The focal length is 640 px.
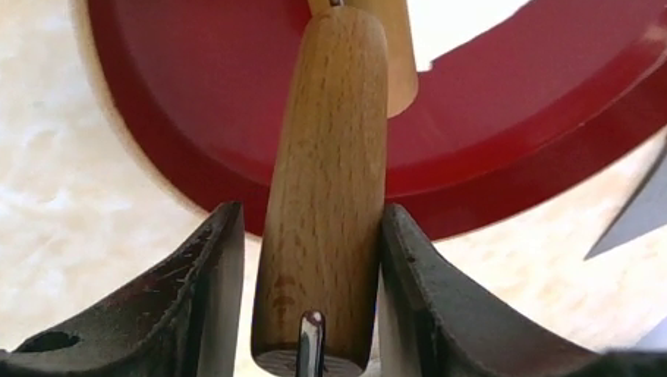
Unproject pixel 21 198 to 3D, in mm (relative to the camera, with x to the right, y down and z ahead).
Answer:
(-113, 4, 229)

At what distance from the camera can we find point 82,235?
256 mm

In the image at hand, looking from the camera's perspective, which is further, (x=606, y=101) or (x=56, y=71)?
(x=606, y=101)

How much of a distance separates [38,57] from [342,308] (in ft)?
0.422

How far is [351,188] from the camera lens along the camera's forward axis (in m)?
0.135

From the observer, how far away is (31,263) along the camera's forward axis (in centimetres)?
25.7

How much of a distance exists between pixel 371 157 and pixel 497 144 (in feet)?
0.610

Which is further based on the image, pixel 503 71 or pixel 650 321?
pixel 650 321

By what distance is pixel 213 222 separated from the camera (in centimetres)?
12.8

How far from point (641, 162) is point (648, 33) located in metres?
0.123

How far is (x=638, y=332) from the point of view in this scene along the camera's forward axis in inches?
28.14

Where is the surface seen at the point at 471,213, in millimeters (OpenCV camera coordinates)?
(68, 12, 317)

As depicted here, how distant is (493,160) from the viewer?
32.0cm

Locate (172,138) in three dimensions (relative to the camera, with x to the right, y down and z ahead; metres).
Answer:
(-0.056, -0.018, 0.220)

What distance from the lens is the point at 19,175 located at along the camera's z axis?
0.220 metres

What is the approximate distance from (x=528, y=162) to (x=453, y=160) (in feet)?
0.136

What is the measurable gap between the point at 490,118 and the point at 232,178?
0.126 m

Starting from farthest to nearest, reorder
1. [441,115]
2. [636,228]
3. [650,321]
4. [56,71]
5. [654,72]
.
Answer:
[650,321], [636,228], [654,72], [441,115], [56,71]

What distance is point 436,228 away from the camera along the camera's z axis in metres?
0.313

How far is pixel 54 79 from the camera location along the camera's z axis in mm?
196

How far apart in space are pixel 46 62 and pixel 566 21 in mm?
203

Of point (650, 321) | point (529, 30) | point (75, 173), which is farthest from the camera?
point (650, 321)

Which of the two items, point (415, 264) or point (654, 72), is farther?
point (654, 72)
